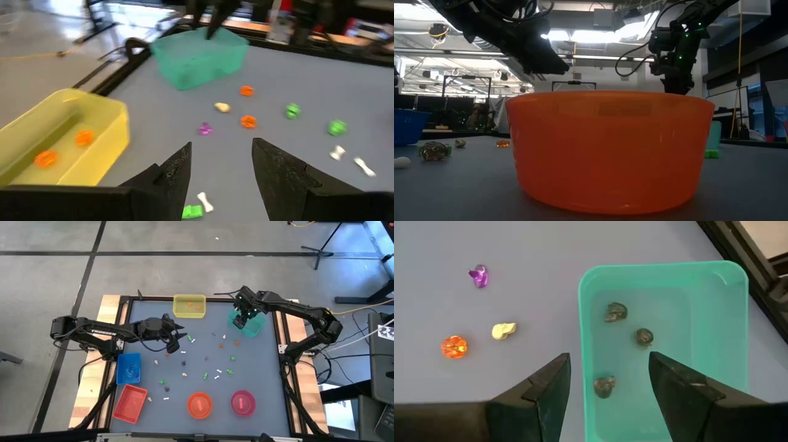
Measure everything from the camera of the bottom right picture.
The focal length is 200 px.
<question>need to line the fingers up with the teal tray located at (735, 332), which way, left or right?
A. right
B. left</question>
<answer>A</answer>
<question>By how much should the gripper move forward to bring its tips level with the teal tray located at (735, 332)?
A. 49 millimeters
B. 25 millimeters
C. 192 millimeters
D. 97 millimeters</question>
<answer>A</answer>
